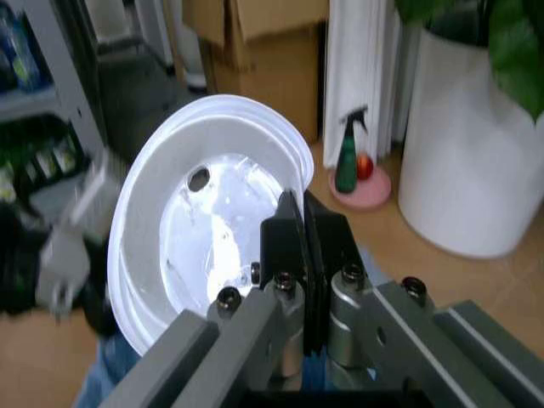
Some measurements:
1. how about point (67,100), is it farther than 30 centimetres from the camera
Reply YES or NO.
YES
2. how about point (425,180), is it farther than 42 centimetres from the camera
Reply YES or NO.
YES
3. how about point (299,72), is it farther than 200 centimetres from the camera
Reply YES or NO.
NO
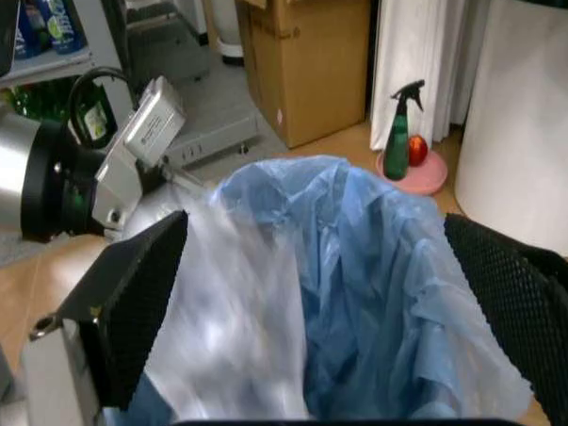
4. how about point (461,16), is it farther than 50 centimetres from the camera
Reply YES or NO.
YES
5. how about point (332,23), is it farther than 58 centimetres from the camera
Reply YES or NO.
YES
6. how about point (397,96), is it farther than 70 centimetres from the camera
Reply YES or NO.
YES
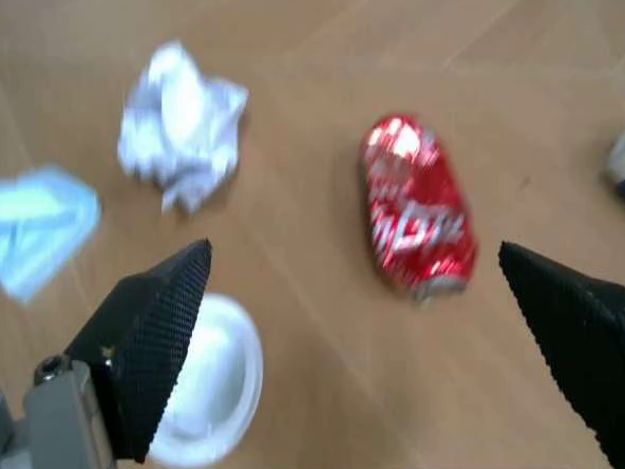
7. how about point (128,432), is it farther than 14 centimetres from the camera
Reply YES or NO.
NO
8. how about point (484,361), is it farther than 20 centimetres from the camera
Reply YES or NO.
YES
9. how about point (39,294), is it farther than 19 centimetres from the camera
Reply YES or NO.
YES
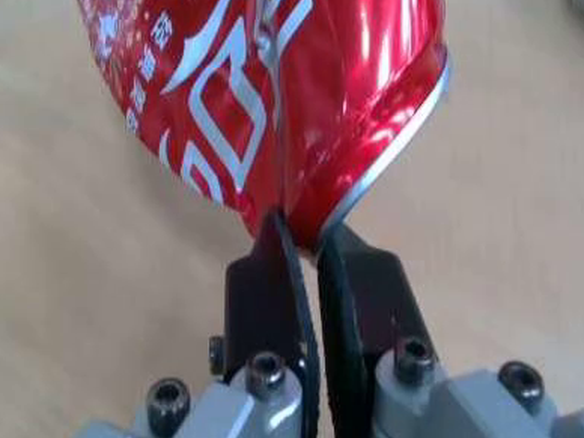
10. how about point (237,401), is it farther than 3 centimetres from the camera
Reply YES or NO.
YES
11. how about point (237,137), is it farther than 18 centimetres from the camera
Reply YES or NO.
NO
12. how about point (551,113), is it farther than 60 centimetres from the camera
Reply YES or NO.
NO
